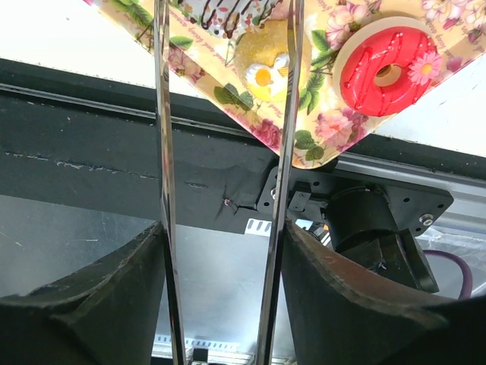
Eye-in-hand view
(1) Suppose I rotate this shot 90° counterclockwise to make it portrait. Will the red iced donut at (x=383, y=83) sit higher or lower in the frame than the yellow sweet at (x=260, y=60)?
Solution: Higher
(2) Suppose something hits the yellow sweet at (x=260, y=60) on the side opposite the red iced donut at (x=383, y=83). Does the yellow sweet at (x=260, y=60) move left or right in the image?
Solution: Right
